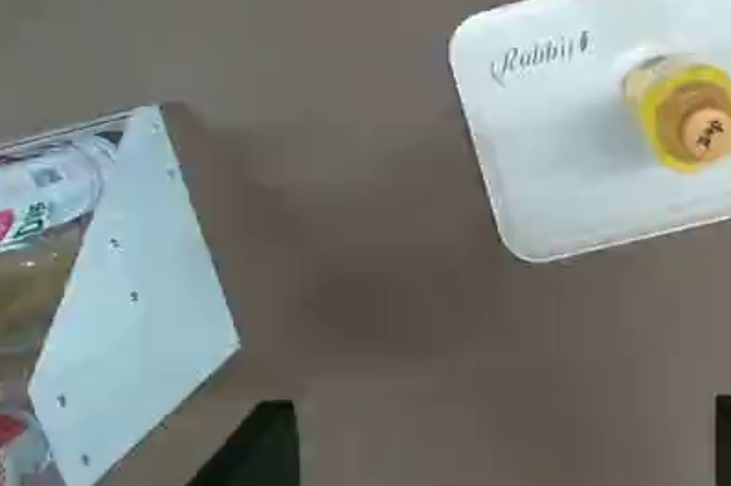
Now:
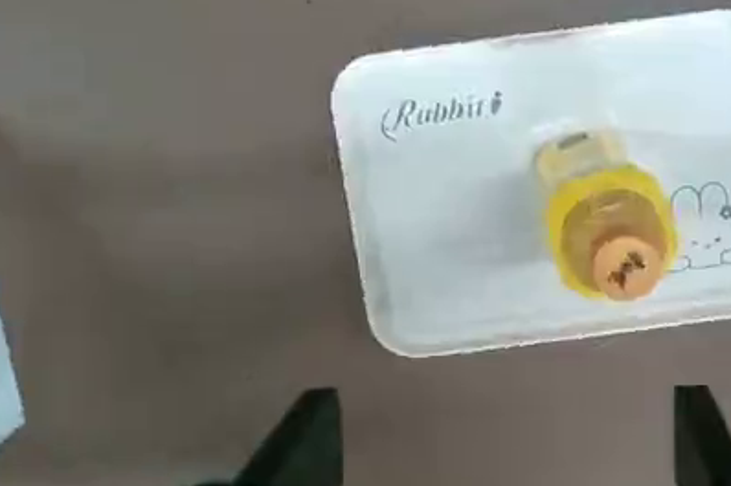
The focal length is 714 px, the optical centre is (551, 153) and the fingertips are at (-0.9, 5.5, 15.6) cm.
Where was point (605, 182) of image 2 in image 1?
[683, 78]
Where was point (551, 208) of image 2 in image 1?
[643, 108]
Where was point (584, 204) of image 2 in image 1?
[669, 96]
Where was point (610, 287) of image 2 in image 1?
[699, 150]
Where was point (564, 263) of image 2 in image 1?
[659, 146]
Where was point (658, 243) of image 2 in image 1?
out of view
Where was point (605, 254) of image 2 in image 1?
[690, 125]
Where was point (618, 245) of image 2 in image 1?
[700, 116]
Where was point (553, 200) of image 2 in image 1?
[643, 103]
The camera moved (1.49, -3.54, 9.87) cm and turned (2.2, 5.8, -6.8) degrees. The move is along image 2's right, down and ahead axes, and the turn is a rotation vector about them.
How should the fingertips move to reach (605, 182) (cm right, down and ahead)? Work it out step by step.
Match in image 1: (683, 78)
Lens distortion: small
Corrected for the turn = (683, 78) rotated by (-2.2, -5.8, 6.8) degrees = (615, 118)
Parallax in y = 118 - 182 = -64 px
Pixels from centre = 118 - 153 = -35 px
Depth = (focal length * move down - pixels from centre * move ahead) / parallax = (714 * (-3.54) - (-35) * 9.87) / (-64) = (-2527.56 - (-345.45)) / (-64) = -2182.11 / (-64) = 34.1 cm
Right of the camera = (x - centre x) * depth / focal length = (605 - 551) * 34.1 / 714 = 2.6 cm
Down from the camera = (y - centre y) * depth / focal length = (182 - 153) * 34.1 / 714 = 1.4 cm
Offset = (right, down, depth) - fingertips = (2.6, 1.4, 34.1) - (-0.9, 5.5, 15.6) = (3.5, -4.1, 18.5) cm
Between the fingers? no
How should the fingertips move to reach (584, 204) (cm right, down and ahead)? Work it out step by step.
Match in image 1: (669, 96)
Lens distortion: small
Corrected for the turn = (669, 96) rotated by (-2.2, -5.8, 6.8) degrees = (600, 134)
Parallax in y = 134 - 204 = -70 px
Pixels from centre = 134 - 153 = -19 px
Depth = (focal length * move down - pixels from centre * move ahead) / parallax = (714 * (-3.54) - (-19) * 9.87) / (-70) = (-2527.56 - (-187.53)) / (-70) = -2340.03 / (-70) = 33.4 cm
Right of the camera = (x - centre x) * depth / focal length = (584 - 551) * 33.4 / 714 = 1.5 cm
Down from the camera = (y - centre y) * depth / focal length = (204 - 153) * 33.4 / 714 = 2.4 cm
Offset = (right, down, depth) - fingertips = (1.5, 2.4, 33.4) - (-0.9, 5.5, 15.6) = (2.4, -3.1, 17.8) cm
Between the fingers? no
